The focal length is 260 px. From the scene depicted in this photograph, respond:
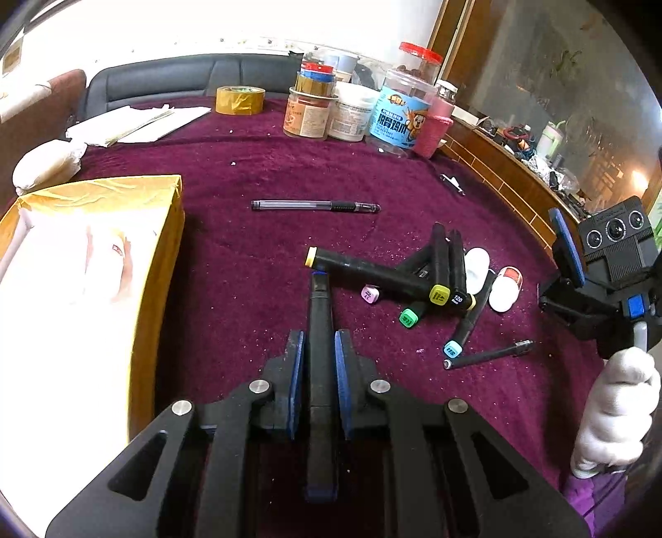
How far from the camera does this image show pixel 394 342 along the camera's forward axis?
17.5 cm

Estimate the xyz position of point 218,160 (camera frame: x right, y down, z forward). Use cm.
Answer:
(-12.8, -14.2, 28.6)

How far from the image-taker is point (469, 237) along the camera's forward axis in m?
0.310

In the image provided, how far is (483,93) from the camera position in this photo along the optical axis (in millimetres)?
962

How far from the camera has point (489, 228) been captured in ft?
1.151

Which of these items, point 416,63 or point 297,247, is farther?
point 416,63

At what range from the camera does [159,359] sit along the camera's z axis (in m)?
0.126

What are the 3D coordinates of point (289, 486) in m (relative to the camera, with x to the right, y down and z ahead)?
(-0.015, 0.113, 0.098)

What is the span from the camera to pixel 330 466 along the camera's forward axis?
0.072m

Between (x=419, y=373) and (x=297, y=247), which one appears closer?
(x=419, y=373)

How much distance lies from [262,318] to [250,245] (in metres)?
0.068

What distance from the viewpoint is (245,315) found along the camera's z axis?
0.532 ft

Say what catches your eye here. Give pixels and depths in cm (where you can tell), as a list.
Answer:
- tape roll (240,99): 40.5 cm
- gold-edged open box (161,248): 14.0 cm
- clear pen (315,206)
- thin dark pen (488,356): 18.1 cm

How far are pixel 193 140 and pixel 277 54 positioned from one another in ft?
4.407

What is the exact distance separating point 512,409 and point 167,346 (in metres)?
0.273

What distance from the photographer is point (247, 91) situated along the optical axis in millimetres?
415

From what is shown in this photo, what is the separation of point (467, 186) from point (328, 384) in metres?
0.465

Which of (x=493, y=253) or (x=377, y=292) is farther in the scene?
(x=493, y=253)
